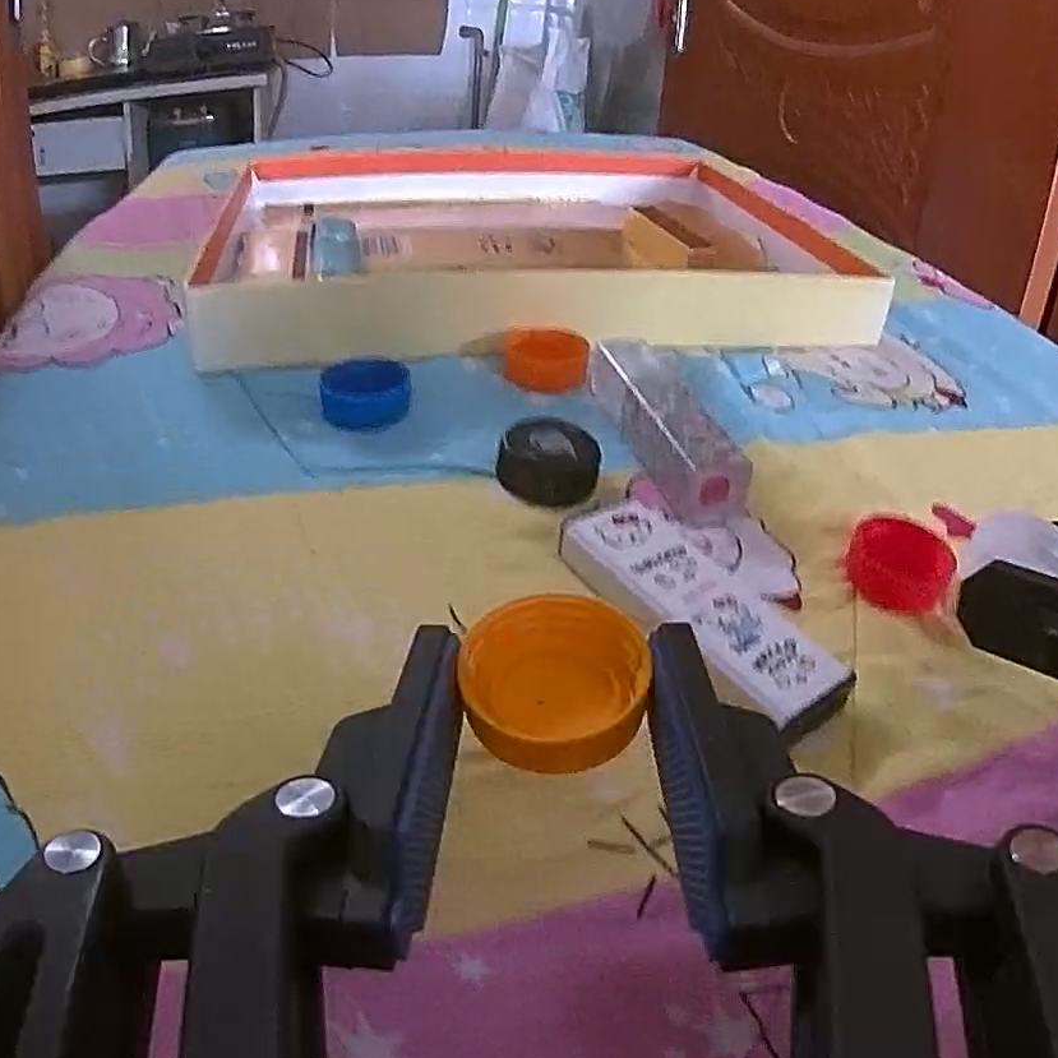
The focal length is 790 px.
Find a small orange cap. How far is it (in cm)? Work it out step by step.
Location: (548, 357)
Edge pixels: (503, 356), (588, 363)
Size in the image = √((588 - 503)² + (363 - 356)²) = 85 px
Actual size ≈ 3.0 cm
Depth = focal length × actual size / size in the image = 790 × 3.0 / 85 = 27.9 cm
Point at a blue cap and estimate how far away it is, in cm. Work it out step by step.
Location: (365, 393)
Edge pixels: (319, 396), (411, 396)
Size in the image = 411 - 319 = 92 px
Actual size ≈ 3.0 cm
Depth = focal length × actual size / size in the image = 790 × 3.0 / 92 = 25.8 cm
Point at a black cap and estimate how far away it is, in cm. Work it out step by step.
Location: (550, 460)
Edge pixels: (497, 453), (598, 473)
Size in the image = √((598 - 497)² + (473 - 453)²) = 103 px
Actual size ≈ 2.9 cm
Depth = focal length × actual size / size in the image = 790 × 2.9 / 103 = 22.2 cm
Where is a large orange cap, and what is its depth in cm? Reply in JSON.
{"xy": [554, 689], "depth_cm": 11.6}
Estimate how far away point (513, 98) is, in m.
1.721
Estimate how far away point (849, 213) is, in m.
0.899
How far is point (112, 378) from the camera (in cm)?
25.9
